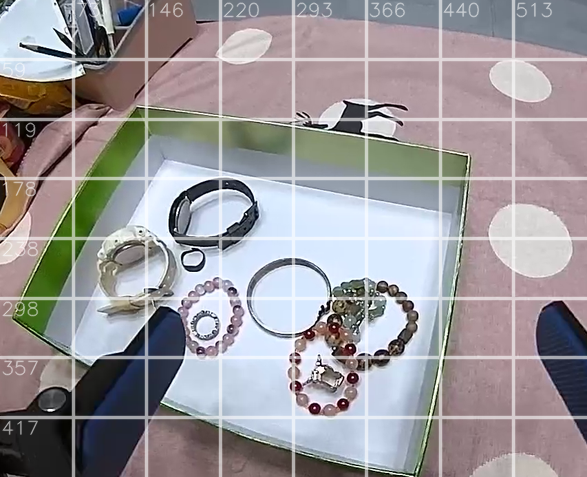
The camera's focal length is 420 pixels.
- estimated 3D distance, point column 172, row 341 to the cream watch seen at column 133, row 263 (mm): 250
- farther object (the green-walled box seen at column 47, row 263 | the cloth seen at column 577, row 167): cloth
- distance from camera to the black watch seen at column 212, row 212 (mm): 356
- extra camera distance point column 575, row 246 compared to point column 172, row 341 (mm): 175
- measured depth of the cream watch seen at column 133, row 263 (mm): 341
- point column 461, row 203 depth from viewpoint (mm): 252
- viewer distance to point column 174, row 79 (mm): 456
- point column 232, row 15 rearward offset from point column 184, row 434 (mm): 1049
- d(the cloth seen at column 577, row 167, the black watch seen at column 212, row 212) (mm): 332
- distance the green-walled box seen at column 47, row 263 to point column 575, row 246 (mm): 409
